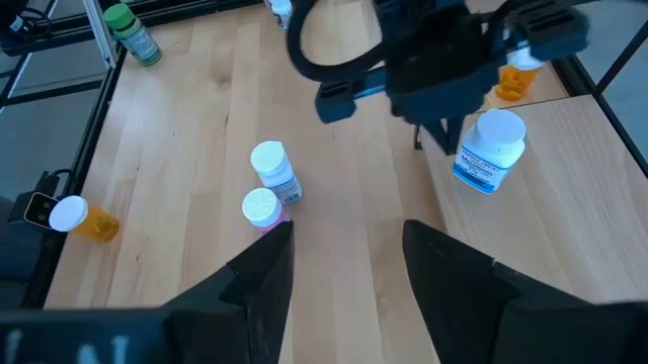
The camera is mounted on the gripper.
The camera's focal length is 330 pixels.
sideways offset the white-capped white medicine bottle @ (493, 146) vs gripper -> right by 13.7 centimetres
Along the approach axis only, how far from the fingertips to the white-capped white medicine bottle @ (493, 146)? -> 18.0 centimetres
